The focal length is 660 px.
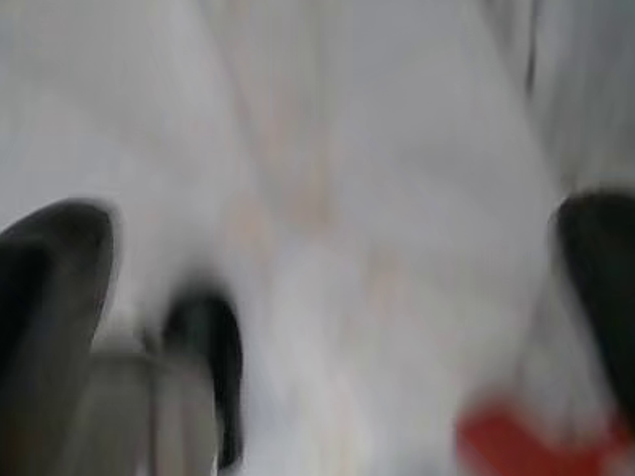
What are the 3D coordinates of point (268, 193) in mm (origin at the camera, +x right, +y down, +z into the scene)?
(-50, -45, 647)

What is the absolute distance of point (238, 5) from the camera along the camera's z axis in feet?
2.06

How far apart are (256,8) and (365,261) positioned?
0.27m

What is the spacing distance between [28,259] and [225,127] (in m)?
0.58

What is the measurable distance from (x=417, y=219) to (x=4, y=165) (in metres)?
0.41

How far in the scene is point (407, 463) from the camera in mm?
684

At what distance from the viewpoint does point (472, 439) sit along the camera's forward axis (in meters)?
0.65

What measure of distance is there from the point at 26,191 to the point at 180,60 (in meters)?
0.20

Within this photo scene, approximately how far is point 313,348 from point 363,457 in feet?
0.40

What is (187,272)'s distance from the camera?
0.65 meters

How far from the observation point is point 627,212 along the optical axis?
0.307ft

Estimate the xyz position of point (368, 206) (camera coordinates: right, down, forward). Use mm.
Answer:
(49, -32, 654)

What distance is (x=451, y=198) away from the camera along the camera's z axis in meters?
0.66

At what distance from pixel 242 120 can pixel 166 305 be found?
7.87 inches

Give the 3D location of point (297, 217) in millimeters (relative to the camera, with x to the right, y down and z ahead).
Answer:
(-21, -21, 651)

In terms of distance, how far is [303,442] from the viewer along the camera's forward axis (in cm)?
67.5

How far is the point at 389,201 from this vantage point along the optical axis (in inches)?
25.80

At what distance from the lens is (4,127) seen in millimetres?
619
